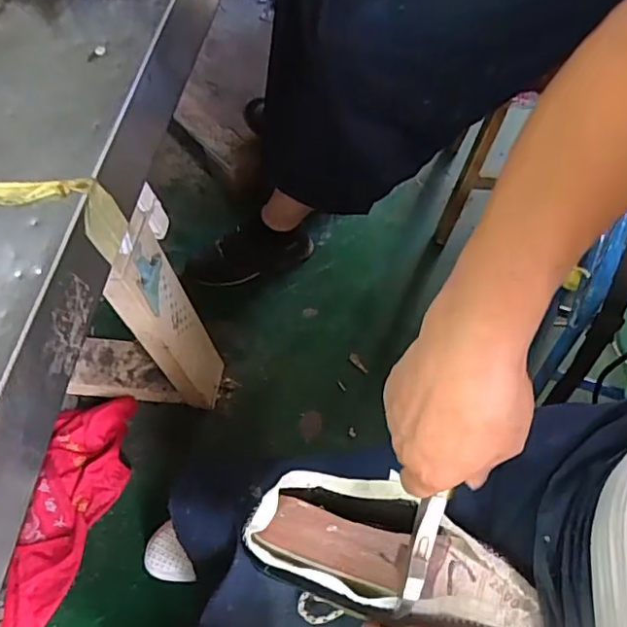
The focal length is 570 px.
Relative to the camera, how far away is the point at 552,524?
380 millimetres

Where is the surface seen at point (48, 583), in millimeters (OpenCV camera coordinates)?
(-447, 466, 945)

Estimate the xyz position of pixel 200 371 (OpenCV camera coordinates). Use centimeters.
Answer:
(-18.3, 10.6, 95.8)

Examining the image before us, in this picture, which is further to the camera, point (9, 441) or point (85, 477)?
point (85, 477)

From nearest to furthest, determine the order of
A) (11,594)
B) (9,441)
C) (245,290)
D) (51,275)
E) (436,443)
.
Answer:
(436,443), (9,441), (51,275), (11,594), (245,290)

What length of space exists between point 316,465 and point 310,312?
314mm

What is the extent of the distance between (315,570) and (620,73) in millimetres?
347

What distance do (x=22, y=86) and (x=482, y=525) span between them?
0.520m

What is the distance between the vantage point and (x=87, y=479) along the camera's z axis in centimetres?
100.5

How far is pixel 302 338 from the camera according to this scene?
113.0 centimetres

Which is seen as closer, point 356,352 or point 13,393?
point 13,393

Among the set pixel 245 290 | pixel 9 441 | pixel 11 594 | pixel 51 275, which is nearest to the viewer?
pixel 9 441

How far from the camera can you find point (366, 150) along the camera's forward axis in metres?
0.967

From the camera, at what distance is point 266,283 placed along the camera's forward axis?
124.7 centimetres

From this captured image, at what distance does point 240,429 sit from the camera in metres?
1.038

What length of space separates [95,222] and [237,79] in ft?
3.671

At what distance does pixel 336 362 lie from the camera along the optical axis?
1103mm

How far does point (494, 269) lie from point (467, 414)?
0.075m

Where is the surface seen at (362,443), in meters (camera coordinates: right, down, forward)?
(0.095, 0.251, 1.033)

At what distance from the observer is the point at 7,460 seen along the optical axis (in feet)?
1.142

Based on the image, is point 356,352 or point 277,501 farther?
point 356,352

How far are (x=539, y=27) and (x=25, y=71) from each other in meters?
0.629

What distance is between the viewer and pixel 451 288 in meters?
0.297
